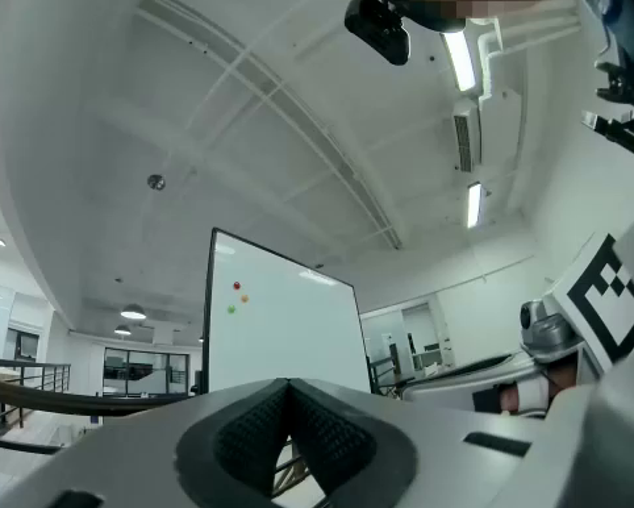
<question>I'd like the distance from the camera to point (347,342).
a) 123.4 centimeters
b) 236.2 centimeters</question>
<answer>a</answer>
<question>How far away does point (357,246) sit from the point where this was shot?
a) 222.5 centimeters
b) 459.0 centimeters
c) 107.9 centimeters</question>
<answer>b</answer>
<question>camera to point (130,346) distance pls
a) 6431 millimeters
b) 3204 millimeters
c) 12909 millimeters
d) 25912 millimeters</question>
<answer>b</answer>
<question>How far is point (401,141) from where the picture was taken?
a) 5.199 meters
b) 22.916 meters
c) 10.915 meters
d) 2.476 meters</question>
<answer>d</answer>
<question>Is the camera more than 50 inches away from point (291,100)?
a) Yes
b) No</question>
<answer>a</answer>
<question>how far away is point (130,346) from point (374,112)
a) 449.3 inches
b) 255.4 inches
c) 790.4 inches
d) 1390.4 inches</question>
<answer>b</answer>
